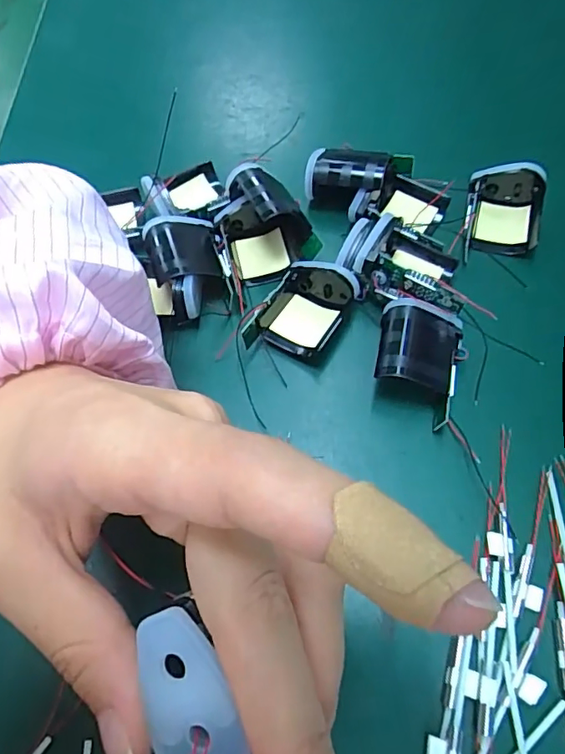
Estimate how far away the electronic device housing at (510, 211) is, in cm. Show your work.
Endpoints: (513, 162), (513, 257)
Real span ≈ 4.8 cm
Apparent span = 257 - 162 = 95 px
Focal length ≈ 530 px
Depth = focal length × real span / apparent span = 530 × 4.8 / 95 = 26.8 cm
